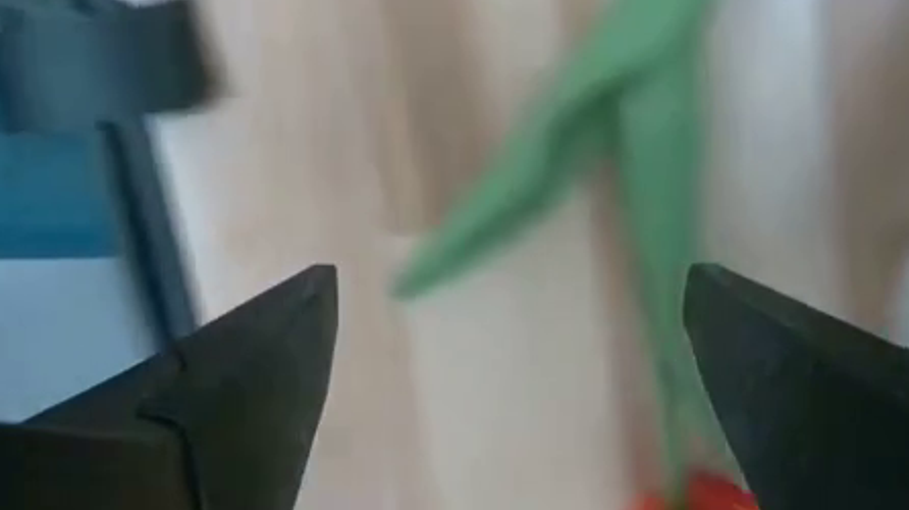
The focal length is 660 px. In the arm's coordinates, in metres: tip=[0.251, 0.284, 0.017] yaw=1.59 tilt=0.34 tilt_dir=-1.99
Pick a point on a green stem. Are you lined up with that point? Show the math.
Green stem: pixel (632, 154)
Where the gripper would land: (542, 238)
Gap right in the picture: about 0.016 m
Gap up in the picture: about 0.019 m
Picture right, in the arm's axes = (cos(yaw), sin(yaw)) = (cos(1.59), sin(1.59)) = (-0.019, 1.000)
Picture up, in the arm's axes = (-sin(yaw), cos(yaw)) = (-1.000, -0.019)
Move = gap right * picture right + gap up * picture up = 0.016 * (-0.019, 1.000) + 0.019 * (-1.000, -0.019) = (-0.019, 0.016) m
New position = tip + move = (0.251, 0.284) + (-0.019, 0.016) = (0.232, 0.300) m
Distance to move = sqrt((-0.019)^2 + 0.016^2) = 0.025 m
Lined up (within 0.02 m)? 0.025 >= 0.02, so no
